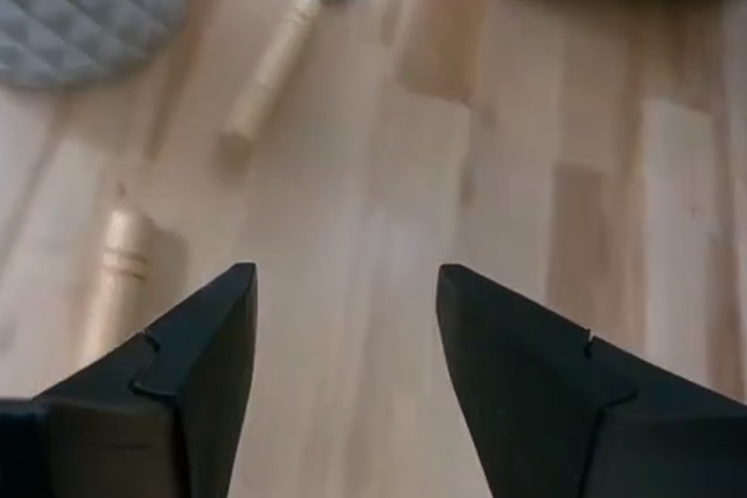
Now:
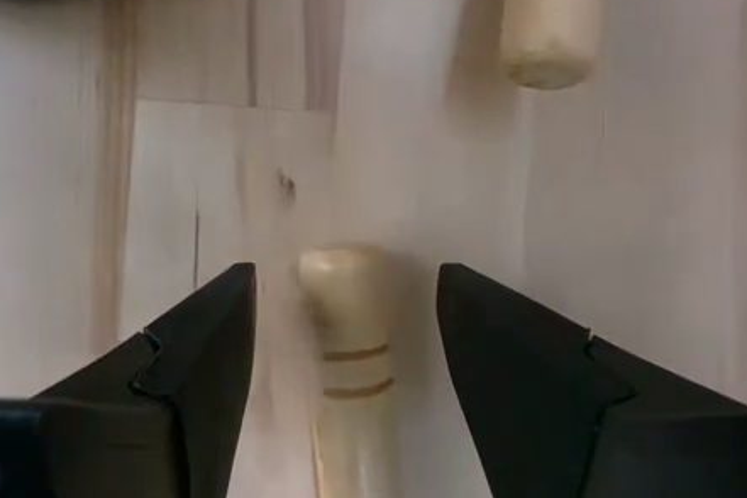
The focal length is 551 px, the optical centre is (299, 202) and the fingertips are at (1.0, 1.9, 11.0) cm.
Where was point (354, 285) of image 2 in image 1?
[134, 231]
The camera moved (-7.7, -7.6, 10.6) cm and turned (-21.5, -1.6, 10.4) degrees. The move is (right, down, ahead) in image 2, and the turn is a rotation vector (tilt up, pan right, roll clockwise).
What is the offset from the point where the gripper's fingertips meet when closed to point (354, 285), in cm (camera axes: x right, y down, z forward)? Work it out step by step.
Match in image 1: (134, 231)
Lens distortion: small
With the camera's turn undone = (134, 231) rotated by (21.5, 1.6, -10.4) degrees = (133, 50)
Disparity in y = 50 - 285 = -235 px
Pixels from centre = 50 - 202 = -152 px
Depth = (focal length · move down - pixels from centre · move ahead) / disparity = (551 · (-7.6) - (-152) · 10.6) / (-235) = (-4187.6 - (-1611.2)) / (-235) = -2576.4 / (-235) = 11.0 cm
Right of the camera = (x - centre x) · depth / focal length = (354 - 299) · 11.0 / 551 = 1.1 cm
Down from the camera = (y - centre y) · depth / focal length = (285 - 202) · 11.0 / 551 = 1.7 cm
Offset = (right, down, depth) - fingertips = (1.1, 1.7, 11.0) - (1.0, 1.9, 11.0) = (0.1, -0.2, 0.0) cm
Would the fingertips close on that exact spot? yes
